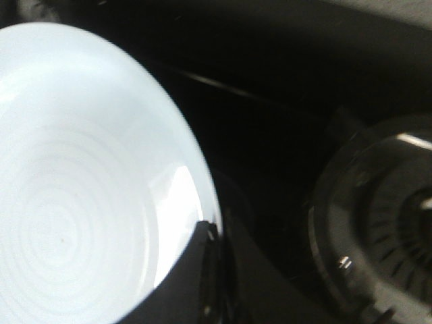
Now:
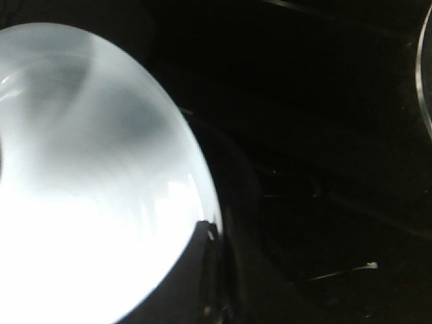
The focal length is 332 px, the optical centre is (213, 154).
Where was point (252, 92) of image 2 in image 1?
hidden
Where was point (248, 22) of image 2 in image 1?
hidden
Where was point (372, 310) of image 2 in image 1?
out of view
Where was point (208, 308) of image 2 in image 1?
on the gripper
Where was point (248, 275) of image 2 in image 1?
on the gripper
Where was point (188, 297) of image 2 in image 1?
on the gripper
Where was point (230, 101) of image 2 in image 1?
hidden
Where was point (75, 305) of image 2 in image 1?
out of view
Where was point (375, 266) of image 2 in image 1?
out of view
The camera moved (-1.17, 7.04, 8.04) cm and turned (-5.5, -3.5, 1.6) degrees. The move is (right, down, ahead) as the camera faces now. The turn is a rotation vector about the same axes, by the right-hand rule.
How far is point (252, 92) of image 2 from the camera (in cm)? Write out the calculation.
In image 1: hidden, so can't triangulate
Depth by eye ≈ 19.9 cm
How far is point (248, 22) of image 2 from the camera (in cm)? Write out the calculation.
In image 1: hidden, so can't triangulate
Depth by eye ≈ 20.3 cm
